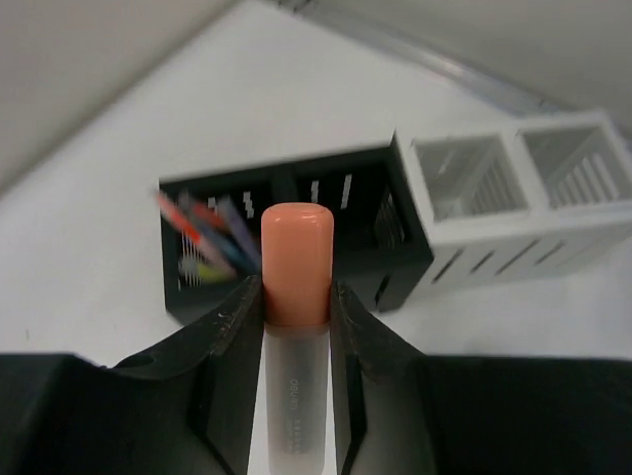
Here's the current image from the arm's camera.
(1) the depth at the spot at pixel (423, 72)?
Solution: about 53.0 cm
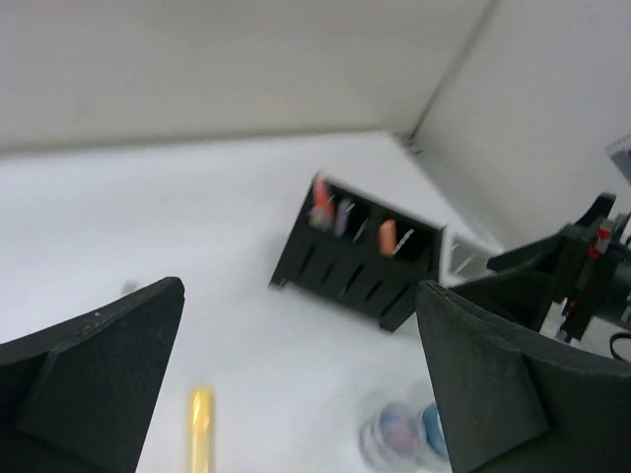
(2) the depth at the spot at pixel (487, 322)?
Solution: about 9.9 cm
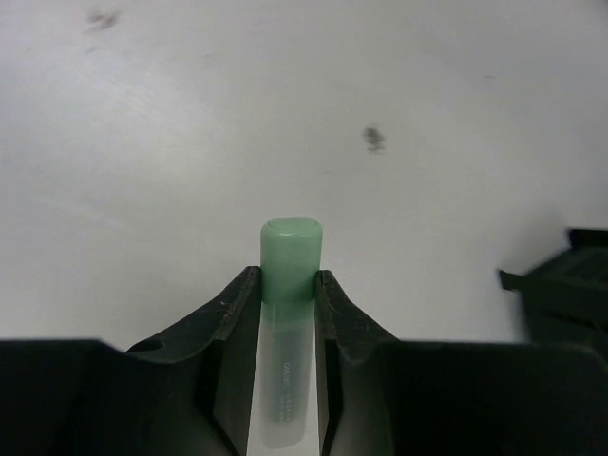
(3) the depth at the spot at pixel (573, 202)?
Solution: about 37.4 cm
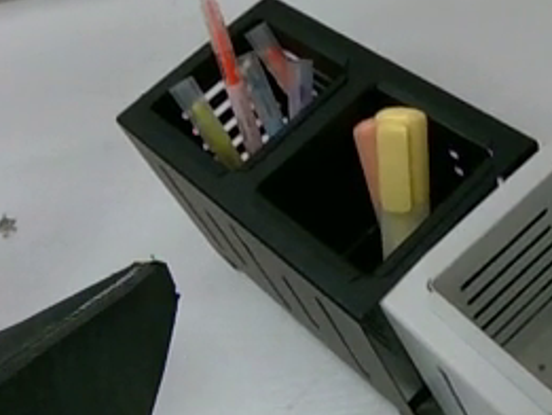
(4) the depth at the spot at pixel (443, 130)?
Solution: about 35.9 cm
